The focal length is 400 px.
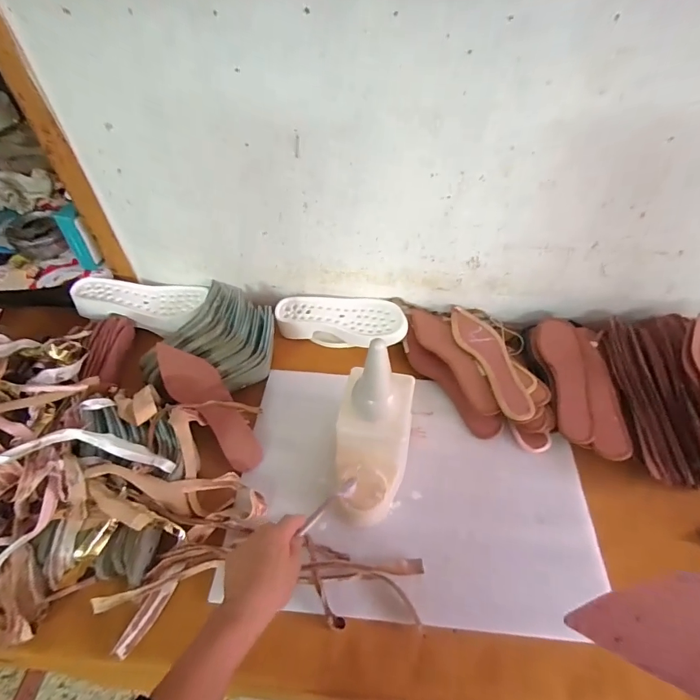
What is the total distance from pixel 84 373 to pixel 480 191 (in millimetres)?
692

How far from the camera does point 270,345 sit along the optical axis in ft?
2.350

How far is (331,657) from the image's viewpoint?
47.5 centimetres

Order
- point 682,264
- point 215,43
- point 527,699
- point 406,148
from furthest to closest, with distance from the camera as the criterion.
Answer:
1. point 682,264
2. point 406,148
3. point 215,43
4. point 527,699

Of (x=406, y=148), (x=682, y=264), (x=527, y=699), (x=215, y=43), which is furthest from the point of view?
(x=682, y=264)

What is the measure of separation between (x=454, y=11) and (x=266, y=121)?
0.272 metres

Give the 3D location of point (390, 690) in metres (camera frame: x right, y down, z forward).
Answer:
(0.047, 0.393, 0.464)

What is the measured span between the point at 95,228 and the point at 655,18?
858 mm

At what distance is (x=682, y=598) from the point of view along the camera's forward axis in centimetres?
29.4

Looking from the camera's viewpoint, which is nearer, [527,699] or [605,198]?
[527,699]

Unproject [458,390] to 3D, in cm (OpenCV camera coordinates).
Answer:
(18.7, 7.0, 69.5)

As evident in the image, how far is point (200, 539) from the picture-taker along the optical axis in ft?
1.827

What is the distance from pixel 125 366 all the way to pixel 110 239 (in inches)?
9.39

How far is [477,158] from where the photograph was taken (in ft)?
1.916

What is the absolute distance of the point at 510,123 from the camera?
1.804 ft

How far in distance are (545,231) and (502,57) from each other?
26.8 centimetres

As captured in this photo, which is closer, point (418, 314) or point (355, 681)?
point (355, 681)

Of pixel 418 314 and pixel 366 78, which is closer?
pixel 366 78

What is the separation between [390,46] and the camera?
49.7 cm

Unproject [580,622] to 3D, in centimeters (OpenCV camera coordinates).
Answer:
(16.7, 19.8, 29.2)

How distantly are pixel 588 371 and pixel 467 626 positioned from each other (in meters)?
0.436

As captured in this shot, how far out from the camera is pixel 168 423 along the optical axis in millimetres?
575

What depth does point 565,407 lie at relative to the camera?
64.1 centimetres
